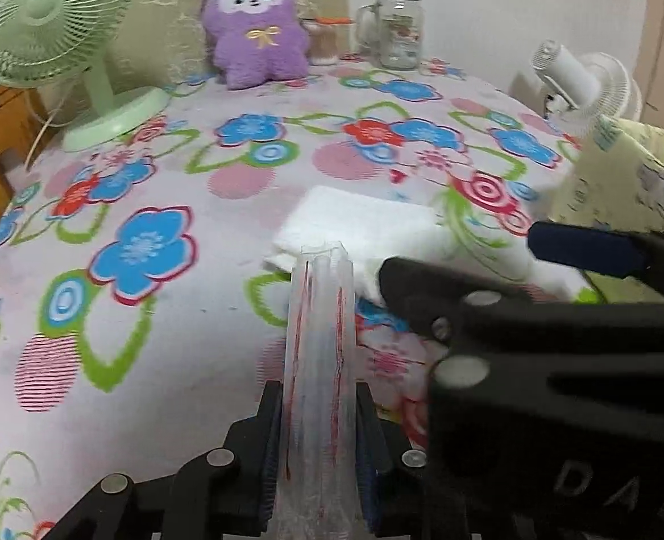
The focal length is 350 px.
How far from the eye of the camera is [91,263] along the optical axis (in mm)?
207

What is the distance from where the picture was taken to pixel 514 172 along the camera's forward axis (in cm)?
27.5

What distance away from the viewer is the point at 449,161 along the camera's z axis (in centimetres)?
28.2

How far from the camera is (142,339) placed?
6.56 inches

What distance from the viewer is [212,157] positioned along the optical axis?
29.2 cm

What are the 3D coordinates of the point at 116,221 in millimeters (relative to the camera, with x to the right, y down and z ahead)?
(-169, -42, 238)

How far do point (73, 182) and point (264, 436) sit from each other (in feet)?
1.195

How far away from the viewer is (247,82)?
16.47 inches

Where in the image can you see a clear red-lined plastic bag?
[320, 358]

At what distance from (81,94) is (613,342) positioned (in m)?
0.678

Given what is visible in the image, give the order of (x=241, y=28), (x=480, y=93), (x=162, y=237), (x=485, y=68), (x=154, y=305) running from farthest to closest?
(x=485, y=68) → (x=480, y=93) → (x=241, y=28) → (x=162, y=237) → (x=154, y=305)

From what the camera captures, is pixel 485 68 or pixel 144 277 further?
pixel 485 68

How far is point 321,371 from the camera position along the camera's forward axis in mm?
105

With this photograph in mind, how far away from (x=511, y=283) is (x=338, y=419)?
0.477 ft

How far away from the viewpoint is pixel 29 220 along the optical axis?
10.06 inches

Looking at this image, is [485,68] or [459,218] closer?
[459,218]

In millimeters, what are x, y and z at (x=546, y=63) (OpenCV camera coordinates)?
(452, -443, 538)

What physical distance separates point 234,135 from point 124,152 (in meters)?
0.132
